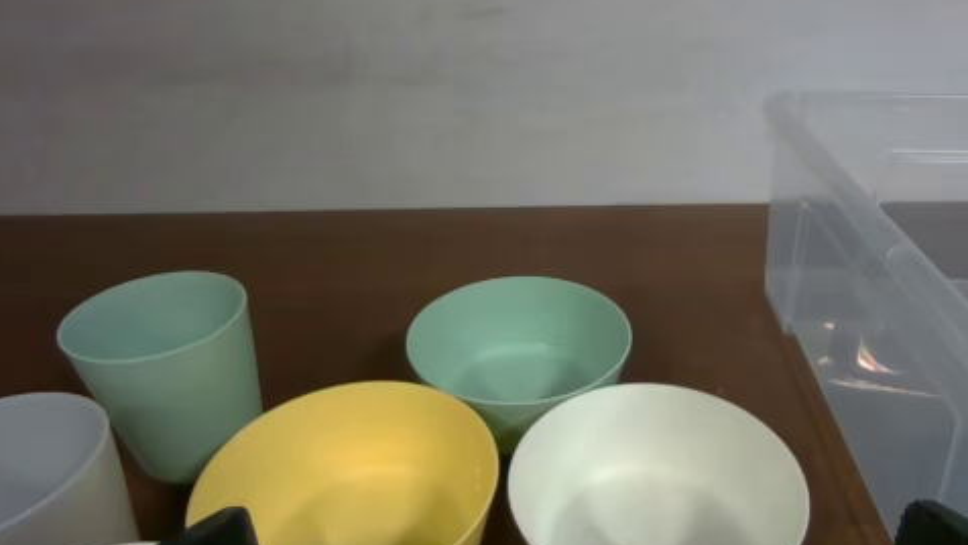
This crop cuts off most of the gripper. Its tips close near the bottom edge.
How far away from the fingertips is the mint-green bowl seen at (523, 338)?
Distance is 32.4 centimeters.

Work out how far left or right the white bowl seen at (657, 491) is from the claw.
Something like 3.5 centimeters right.

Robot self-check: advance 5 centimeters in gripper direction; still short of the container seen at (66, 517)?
yes

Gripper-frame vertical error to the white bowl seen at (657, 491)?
Move the gripper 14.8 centimeters down.

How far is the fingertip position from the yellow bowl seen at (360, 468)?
25.6 centimeters in a straight line.

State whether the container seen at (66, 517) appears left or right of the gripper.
Left, judging by the image.

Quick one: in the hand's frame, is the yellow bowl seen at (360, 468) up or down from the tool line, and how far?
Move the gripper 14.1 centimeters down.

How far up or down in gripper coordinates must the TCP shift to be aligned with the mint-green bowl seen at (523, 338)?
Move the gripper 12.9 centimeters down.

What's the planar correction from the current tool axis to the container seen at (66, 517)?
It's 18.1 centimeters left and 9.5 centimeters down in the gripper's frame.

